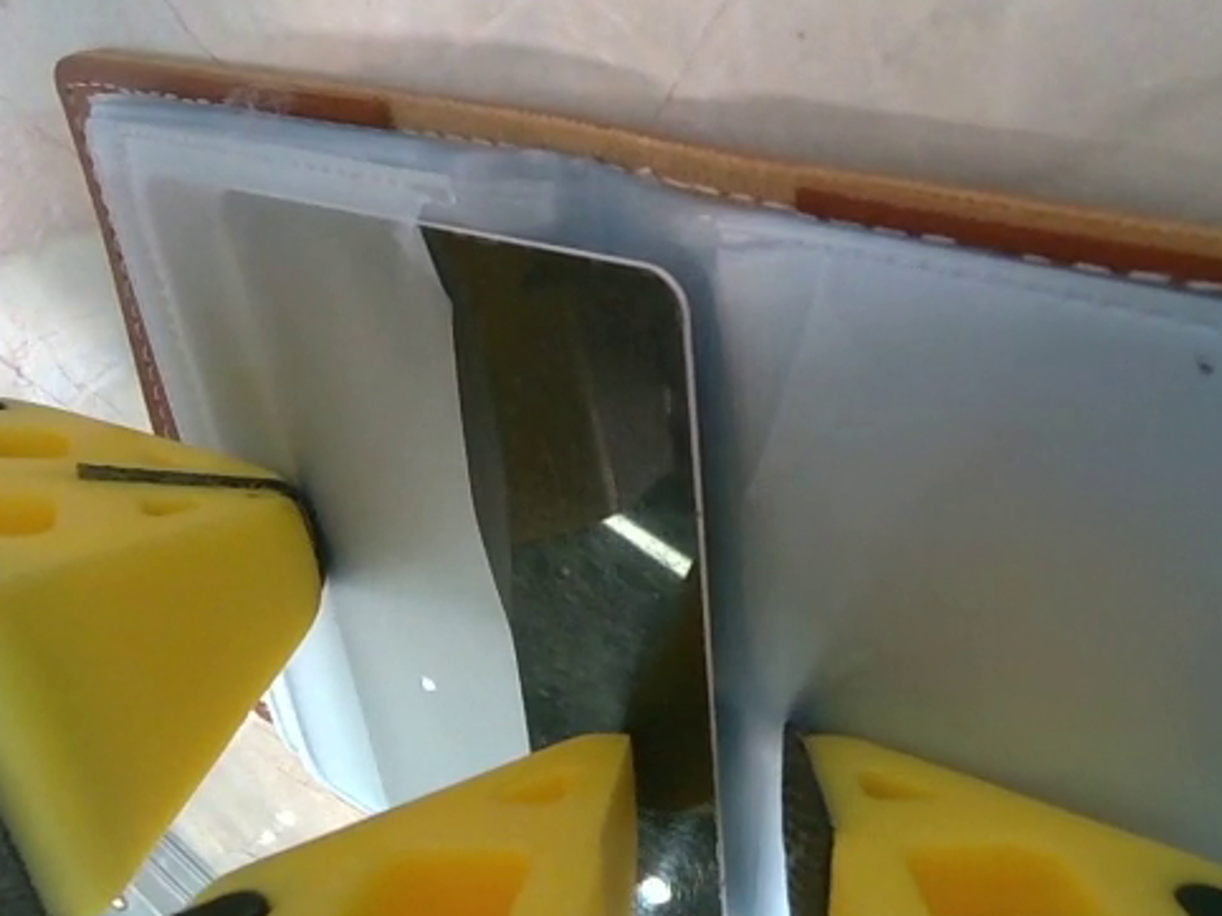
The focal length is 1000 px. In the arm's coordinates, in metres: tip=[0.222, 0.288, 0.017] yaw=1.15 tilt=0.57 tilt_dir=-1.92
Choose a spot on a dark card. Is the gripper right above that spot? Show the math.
Dark card: pixel (573, 459)
Going straight down, the gripper lands at: (715, 785)
Gap right in the picture ≈ -0.014 m
Gap up in the picture ≈ 0.031 m
Picture right, in the arm's axes = (cos(yaw), sin(yaw)) = (cos(1.15), sin(1.15)) = (0.408, 0.913)
Picture up, in the arm's axes = (-sin(yaw), cos(yaw)) = (-0.913, 0.408)
Move = gap right × picture right + gap up × picture up = -0.014 × (0.408, 0.913) + 0.031 × (-0.913, 0.408) = (-0.034, 0.000) m
Target = tip + move = (0.222, 0.288) + (-0.034, 0.000) = (0.188, 0.288) m
Length of the move = √((-0.034)² + 0.000²) = 0.034 m
Lined up (within 0.02 m)? 0.034 ≥ 0.02, so no
